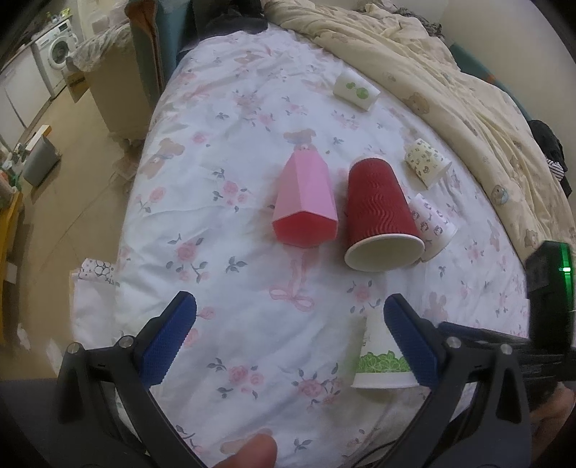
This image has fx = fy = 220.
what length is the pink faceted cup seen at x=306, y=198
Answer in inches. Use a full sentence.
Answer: The real-world length of the pink faceted cup seen at x=306, y=198 comes to approximately 4.2 in.
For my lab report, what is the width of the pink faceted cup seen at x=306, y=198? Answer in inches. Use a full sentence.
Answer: The span of the pink faceted cup seen at x=306, y=198 from edge to edge is 2.2 in.
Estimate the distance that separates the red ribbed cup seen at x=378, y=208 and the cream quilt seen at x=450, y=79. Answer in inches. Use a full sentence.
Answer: Taking depth into account, the red ribbed cup seen at x=378, y=208 and the cream quilt are 32.6 in apart.
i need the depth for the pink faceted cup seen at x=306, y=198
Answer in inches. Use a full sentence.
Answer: Measured from the camera, the pink faceted cup seen at x=306, y=198 is 7.8 in away.
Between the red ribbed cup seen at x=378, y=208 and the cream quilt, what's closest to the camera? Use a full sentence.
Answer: Measured from the camera, the closer of the red ribbed cup seen at x=378, y=208 and the cream quilt is the red ribbed cup.
